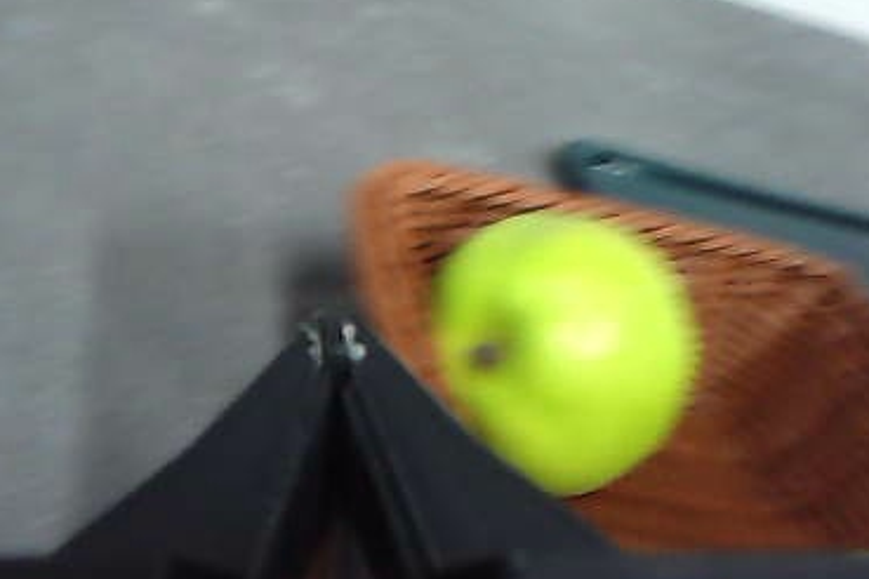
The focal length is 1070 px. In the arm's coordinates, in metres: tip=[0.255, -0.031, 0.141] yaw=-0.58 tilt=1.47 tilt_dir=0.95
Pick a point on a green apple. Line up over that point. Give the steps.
Green apple: pixel (566, 335)
Going straight down, the gripper lands: below the image
Offset right in the image ≈ 0.079 m
Offset up in the image ≈ 0.103 m
Image right, in the arm's axes = (cos(yaw), sin(yaw)) = (cos(-0.58), sin(-0.58)) = (0.836, -0.548)
Image up, in the arm's axes = (-sin(yaw), cos(yaw)) = (0.548, 0.836)
Move = offset right × image right + offset up × image up = 0.079 × (0.836, -0.548) + 0.103 × (0.548, 0.836) = (0.122, 0.043) m
Goal = tip + move = (0.255, -0.031) + (0.122, 0.043) = (0.377, 0.012) m
Length of the move = √(0.122² + 0.043²) = 0.129 m
Lined up before moving (within 0.02 m)? 0.129 ≥ 0.02, so no
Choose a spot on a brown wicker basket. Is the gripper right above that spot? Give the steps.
Brown wicker basket: pixel (823, 438)
Going straight down, the gripper lands: below the image
Offset right in the image ≈ 0.204 m
Offset up in the image ≈ 0.160 m
Image right, in the arm's axes = (cos(yaw), sin(yaw)) = (cos(-0.58), sin(-0.58)) = (0.836, -0.548)
Image up, in the arm's axes = (-sin(yaw), cos(yaw)) = (0.548, 0.836)
Move = offset right × image right + offset up × image up = 0.204 × (0.836, -0.548) + 0.160 × (0.548, 0.836) = (0.258, 0.022) m
Goal = tip + move = (0.255, -0.031) + (0.258, 0.022) = (0.513, -0.009) m
Length of the move = √(0.258² + 0.022²) = 0.259 m
Lined up (within 0.02 m)? 0.259 ≥ 0.02, so no
